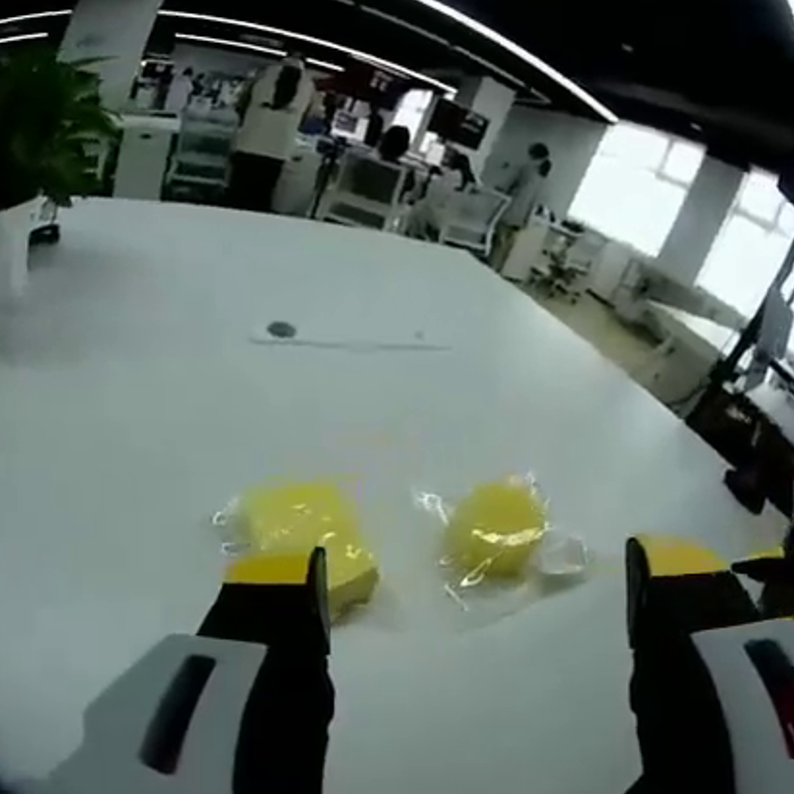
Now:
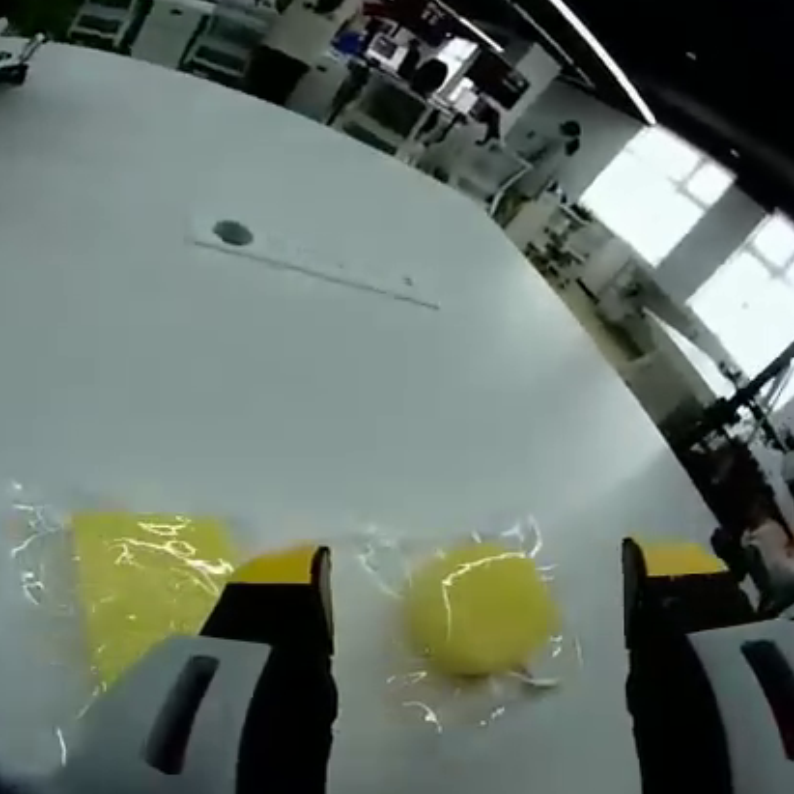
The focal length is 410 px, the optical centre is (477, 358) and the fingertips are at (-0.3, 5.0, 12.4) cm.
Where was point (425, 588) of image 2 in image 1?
[463, 516]
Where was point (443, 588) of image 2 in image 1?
[474, 516]
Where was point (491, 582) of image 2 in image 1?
[506, 508]
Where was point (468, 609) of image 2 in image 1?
[493, 529]
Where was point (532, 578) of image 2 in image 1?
[536, 505]
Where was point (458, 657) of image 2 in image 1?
[490, 555]
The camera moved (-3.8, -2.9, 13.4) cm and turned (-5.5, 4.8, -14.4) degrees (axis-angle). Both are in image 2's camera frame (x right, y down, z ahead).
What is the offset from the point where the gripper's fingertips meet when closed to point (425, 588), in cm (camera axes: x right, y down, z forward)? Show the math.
In image 1: (463, 516)
Lens distortion: too large to triangulate
Depth by eye ≈ 18.1 cm
Right of the camera ≈ -2.6 cm
Down from the camera ≈ 11.5 cm
From the fingertips = (right, down, depth) - fingertips = (-2.6, 11.5, 18.1) - (-0.3, 5.0, 12.4) = (-2.3, 6.5, 5.7) cm
Between the fingers? no
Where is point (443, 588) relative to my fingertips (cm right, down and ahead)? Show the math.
In image 1: (474, 516)
Lens distortion: too large to triangulate
Depth by eye ≈ 18.0 cm
Right of the camera ≈ -1.7 cm
Down from the camera ≈ 11.4 cm
From the fingertips = (right, down, depth) - fingertips = (-1.7, 11.4, 18.0) - (-0.3, 5.0, 12.4) = (-1.4, 6.4, 5.6) cm
Between the fingers? no
